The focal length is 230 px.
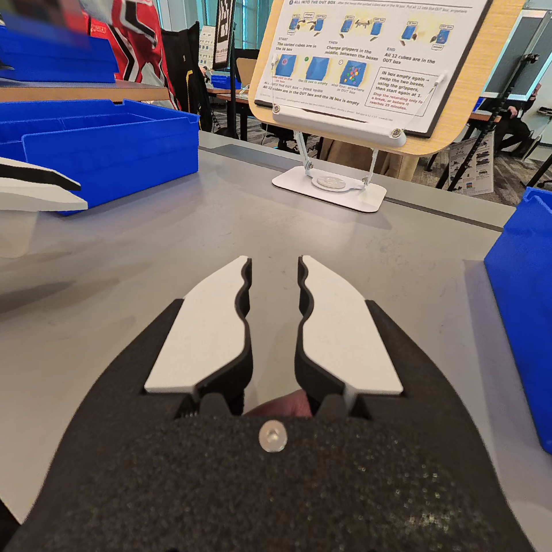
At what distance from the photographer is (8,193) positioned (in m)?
0.157

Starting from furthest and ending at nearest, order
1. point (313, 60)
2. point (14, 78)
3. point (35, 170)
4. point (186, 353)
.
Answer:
point (14, 78) > point (313, 60) > point (35, 170) > point (186, 353)

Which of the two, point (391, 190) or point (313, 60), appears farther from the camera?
point (391, 190)

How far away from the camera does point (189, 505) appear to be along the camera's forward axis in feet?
0.132

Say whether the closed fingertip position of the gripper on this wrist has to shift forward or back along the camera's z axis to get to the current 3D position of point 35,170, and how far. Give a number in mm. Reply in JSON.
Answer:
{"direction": "forward", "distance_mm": 60}

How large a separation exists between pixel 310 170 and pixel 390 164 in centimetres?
115.8

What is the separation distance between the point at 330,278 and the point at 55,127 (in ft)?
1.938

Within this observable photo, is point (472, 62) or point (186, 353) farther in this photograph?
point (472, 62)

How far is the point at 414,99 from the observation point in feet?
1.060

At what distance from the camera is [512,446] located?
162mm

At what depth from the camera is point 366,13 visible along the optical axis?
332 mm

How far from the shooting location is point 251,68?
2.324 m

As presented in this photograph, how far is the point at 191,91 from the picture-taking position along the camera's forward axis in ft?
4.250

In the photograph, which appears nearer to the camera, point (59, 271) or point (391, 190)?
point (59, 271)

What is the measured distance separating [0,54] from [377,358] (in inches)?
37.92

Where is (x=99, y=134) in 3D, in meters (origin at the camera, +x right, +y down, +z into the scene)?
(-0.237, -0.189, 0.310)

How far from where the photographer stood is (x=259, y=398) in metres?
0.170

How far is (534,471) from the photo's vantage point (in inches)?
5.99

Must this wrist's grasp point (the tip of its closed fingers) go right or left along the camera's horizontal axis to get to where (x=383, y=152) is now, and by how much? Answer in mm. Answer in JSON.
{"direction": "right", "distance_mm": 685}

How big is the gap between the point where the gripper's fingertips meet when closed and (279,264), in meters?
0.149

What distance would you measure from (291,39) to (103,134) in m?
0.327

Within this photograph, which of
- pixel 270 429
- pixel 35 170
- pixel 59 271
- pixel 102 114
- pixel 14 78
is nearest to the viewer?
pixel 270 429

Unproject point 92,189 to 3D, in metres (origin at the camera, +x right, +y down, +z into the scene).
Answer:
(-0.266, -0.126, 0.336)

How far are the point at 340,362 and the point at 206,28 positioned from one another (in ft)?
12.695

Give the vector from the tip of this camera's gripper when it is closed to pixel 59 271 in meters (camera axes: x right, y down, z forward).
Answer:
(-0.228, 0.005, 0.102)

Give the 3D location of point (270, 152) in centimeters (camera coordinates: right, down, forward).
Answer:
(-1.7, -35.9, 67.4)

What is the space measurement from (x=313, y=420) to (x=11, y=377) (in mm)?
229
